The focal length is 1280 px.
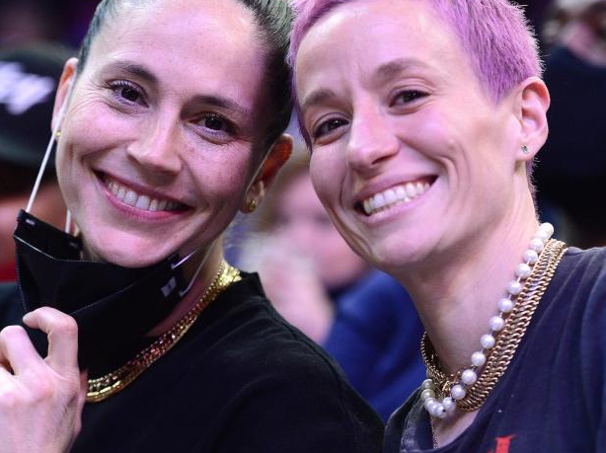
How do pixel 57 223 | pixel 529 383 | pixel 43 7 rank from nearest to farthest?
1. pixel 529 383
2. pixel 57 223
3. pixel 43 7

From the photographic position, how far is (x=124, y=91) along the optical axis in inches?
83.6

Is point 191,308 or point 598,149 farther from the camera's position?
point 598,149

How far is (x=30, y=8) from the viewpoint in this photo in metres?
7.29

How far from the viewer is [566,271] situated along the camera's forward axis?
6.03 ft

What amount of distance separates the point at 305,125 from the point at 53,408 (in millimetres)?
579

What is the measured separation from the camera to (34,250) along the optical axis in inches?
82.9

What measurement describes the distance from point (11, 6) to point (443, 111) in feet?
19.4

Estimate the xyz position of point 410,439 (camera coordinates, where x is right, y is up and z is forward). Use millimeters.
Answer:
(165, -329, 1987)

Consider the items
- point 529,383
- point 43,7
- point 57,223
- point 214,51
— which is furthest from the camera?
point 43,7

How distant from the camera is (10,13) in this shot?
728 cm

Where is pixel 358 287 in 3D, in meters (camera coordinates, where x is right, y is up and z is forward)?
(0.16, -0.18, 3.77)

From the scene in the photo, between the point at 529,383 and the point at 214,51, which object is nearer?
the point at 529,383

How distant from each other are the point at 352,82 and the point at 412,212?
0.69ft

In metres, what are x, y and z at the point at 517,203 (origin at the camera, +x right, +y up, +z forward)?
(0.32, 0.03, 1.91)

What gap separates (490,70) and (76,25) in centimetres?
593

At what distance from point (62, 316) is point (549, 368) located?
751mm

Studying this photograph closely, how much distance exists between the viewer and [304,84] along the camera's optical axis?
1.95 m

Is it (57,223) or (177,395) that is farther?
(57,223)

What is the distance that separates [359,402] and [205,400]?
28cm

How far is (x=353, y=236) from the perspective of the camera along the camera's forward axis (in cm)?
193

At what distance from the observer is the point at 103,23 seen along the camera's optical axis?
2216 millimetres

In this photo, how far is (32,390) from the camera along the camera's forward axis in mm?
1925
